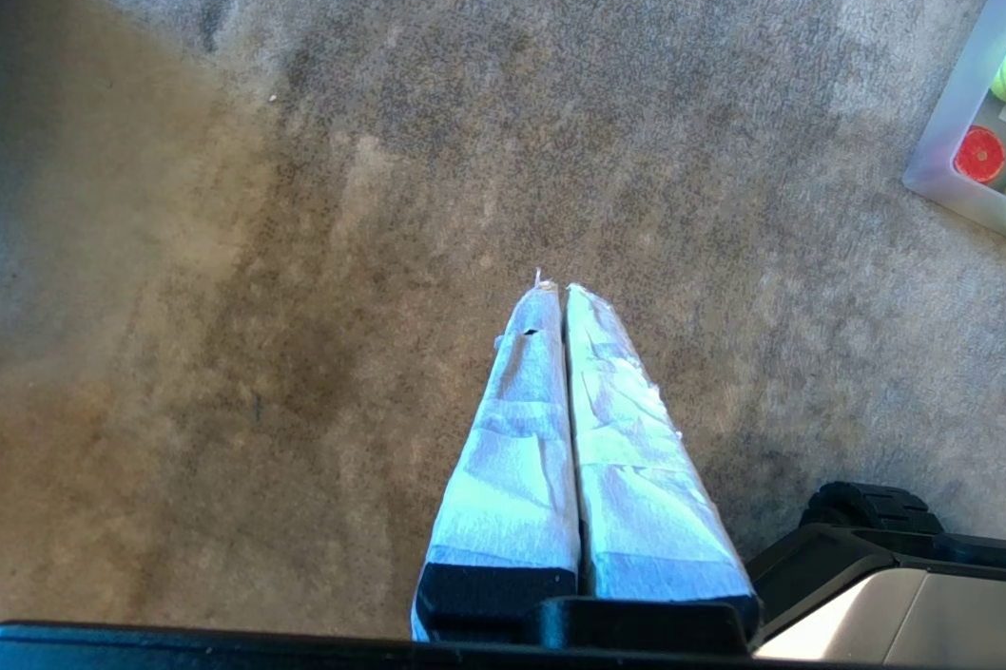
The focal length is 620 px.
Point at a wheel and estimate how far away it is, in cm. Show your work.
Pixel: (854, 505)
Edges: (809, 502), (929, 511)
Size in pixels = sqrt((929 - 809)^2 + (511 - 502)^2) = 120 px
Actual size ≈ 10.3 cm
Depth = focal length * actual size / size in pixels = 620 * 10.3 / 120 = 53.2 cm
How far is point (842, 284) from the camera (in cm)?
58.0
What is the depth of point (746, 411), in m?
0.584
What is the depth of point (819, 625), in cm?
34.1
